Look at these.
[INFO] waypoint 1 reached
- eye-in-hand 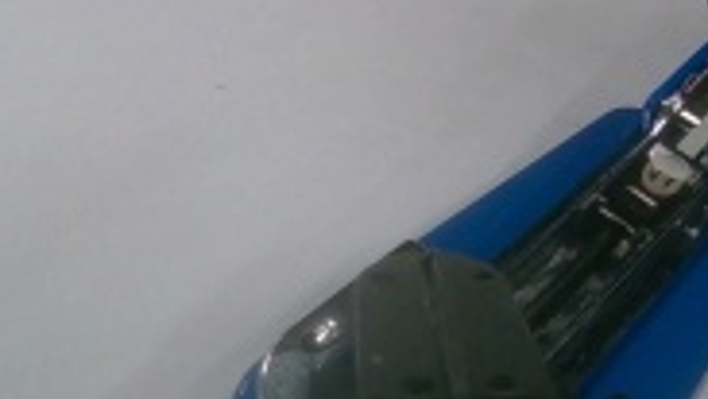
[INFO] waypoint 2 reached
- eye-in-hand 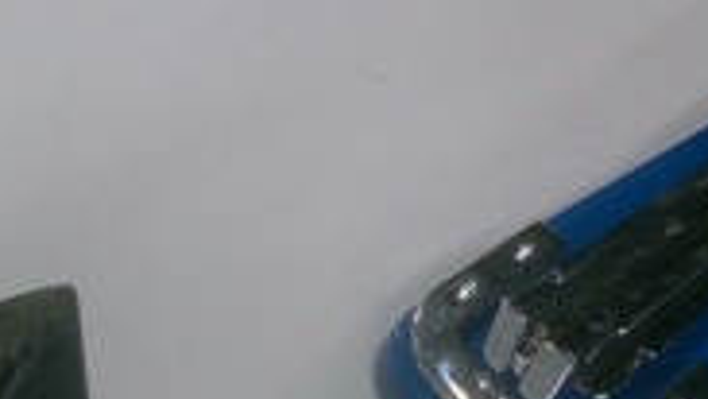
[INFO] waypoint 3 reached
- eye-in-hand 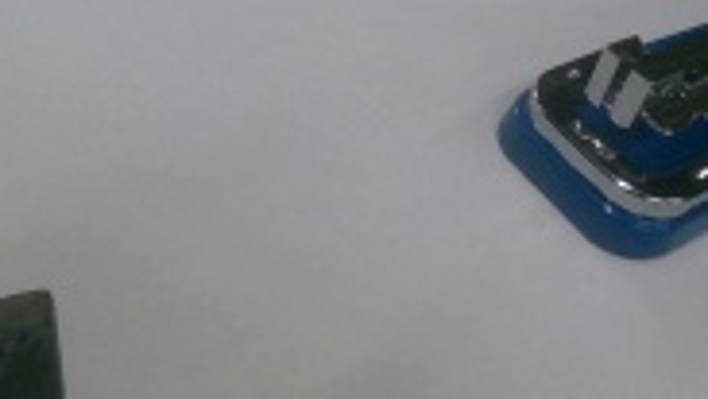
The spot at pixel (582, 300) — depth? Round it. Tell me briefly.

20cm.

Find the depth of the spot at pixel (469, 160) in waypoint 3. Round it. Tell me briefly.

Somewhere near 23cm.

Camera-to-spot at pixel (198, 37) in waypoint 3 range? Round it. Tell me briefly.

I'd say 25cm.

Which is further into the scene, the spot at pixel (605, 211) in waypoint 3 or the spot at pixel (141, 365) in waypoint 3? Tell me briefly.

The spot at pixel (605, 211) in waypoint 3.

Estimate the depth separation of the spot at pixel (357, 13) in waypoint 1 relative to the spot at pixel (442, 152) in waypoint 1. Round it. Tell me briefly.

Roughly 4cm.

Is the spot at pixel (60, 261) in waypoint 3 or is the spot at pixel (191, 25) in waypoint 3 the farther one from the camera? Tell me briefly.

My answer is the spot at pixel (191, 25) in waypoint 3.

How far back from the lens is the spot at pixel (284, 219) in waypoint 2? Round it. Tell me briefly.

20cm.

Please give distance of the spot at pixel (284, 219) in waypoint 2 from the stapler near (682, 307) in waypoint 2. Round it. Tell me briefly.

It's about 9cm.

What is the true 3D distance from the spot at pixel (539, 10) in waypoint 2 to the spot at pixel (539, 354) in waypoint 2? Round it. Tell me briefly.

Estimated: 16cm.

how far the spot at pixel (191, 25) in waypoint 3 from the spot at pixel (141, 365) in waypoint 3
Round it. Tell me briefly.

~12cm

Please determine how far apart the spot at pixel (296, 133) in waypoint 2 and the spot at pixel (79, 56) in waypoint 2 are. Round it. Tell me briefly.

Approximately 6cm.

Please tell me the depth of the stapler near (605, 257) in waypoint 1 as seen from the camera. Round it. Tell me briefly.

Estimated at 14cm.

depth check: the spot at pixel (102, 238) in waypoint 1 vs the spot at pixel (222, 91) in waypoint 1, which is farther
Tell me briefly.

The spot at pixel (222, 91) in waypoint 1 is farther.

